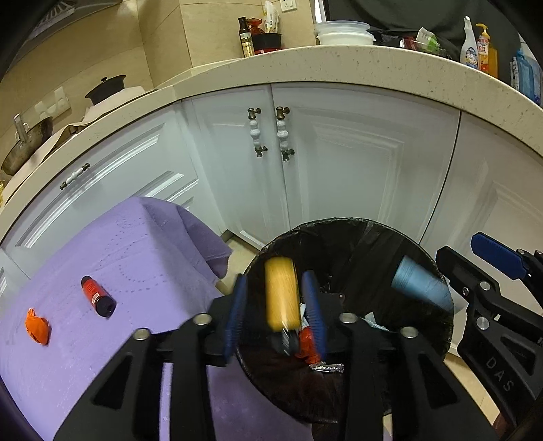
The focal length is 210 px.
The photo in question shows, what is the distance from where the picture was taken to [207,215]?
2.872 ft

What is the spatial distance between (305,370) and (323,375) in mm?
36

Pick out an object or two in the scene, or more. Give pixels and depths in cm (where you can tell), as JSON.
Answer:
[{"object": "black bin", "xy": [360, 231], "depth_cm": 29.8}, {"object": "blurred yellow bottle", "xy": [282, 294]}]

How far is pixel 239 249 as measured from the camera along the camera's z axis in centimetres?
99.7

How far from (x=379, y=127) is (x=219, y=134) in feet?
1.472

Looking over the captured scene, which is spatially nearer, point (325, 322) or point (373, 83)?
point (325, 322)

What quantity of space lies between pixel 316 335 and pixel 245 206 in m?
0.664

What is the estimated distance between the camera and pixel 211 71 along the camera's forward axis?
36.8cm

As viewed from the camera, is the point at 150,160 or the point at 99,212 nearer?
the point at 99,212

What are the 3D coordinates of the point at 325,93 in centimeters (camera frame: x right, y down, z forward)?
(8.4, -22.5, 28.8)

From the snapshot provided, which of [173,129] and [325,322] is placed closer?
[325,322]

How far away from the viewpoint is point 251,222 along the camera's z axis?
77.1 cm

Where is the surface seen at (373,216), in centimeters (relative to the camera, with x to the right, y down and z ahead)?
(19.9, -2.3, 38.7)

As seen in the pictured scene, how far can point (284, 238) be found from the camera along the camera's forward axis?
0.298 metres

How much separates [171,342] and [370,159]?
0.364 m

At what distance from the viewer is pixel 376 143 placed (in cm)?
29.0

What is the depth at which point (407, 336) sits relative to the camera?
2.41 inches

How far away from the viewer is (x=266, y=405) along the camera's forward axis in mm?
116
